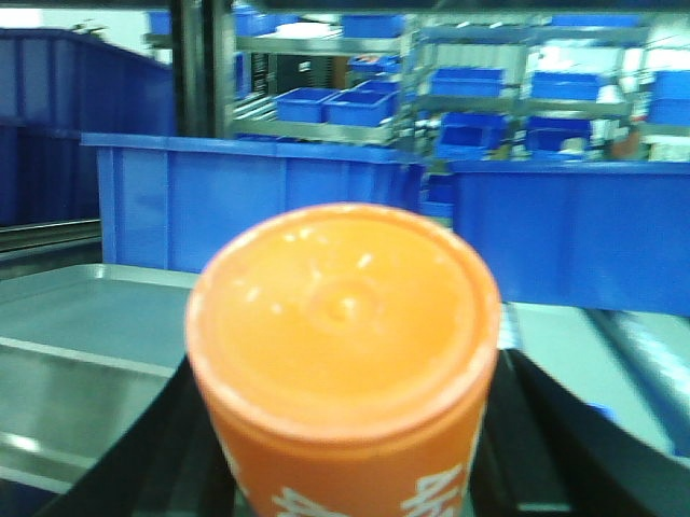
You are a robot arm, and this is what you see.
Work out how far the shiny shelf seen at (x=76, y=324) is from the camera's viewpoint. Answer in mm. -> Somewhere near 447mm.
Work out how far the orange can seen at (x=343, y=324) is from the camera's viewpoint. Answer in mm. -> Somewhere near 79mm.
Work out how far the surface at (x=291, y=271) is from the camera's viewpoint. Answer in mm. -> Somewhere near 86mm.
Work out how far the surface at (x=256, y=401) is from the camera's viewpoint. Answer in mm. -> Somewhere near 71mm.
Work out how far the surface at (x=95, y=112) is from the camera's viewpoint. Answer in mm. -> Somewhere near 920mm.
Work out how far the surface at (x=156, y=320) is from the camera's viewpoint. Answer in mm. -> Somewhere near 466mm.
